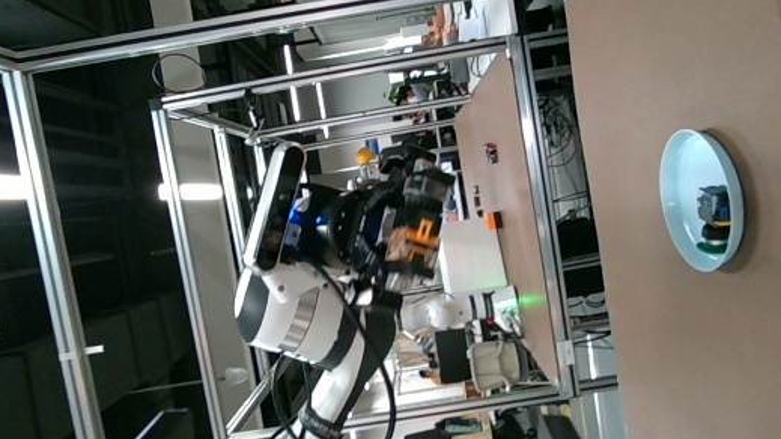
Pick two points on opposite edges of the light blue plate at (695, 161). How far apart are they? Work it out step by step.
Physical span: about 18.2 cm
Opposite edges: (686, 130), (717, 268)
Span in the image = sqrt((717 - 686)^2 + (268 - 130)^2) = 141 px
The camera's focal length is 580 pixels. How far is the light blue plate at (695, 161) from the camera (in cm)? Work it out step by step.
Depth = focal length * physical span / span in the image = 580 * 18.2 / 141 = 74.9 cm
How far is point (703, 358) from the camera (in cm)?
84.0
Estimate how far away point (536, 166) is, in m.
1.937
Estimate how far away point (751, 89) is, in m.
0.619
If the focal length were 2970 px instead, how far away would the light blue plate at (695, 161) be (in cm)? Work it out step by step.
Depth = focal length * physical span / span in the image = 2970 * 18.2 / 141 = 383.4 cm
